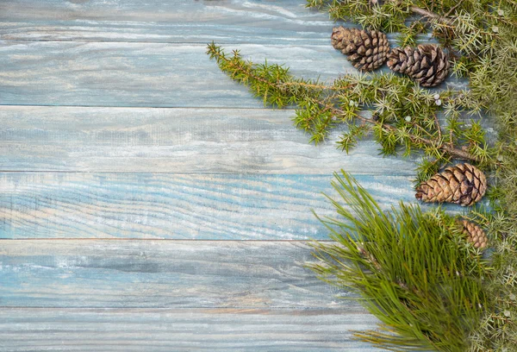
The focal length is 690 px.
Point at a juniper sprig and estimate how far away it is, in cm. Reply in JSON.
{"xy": [370, 110], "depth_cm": 64.2}
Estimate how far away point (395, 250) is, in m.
0.617
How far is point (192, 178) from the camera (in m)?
0.644
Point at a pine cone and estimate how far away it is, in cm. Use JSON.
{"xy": [454, 185], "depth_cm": 62.4}
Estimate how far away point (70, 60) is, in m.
0.646
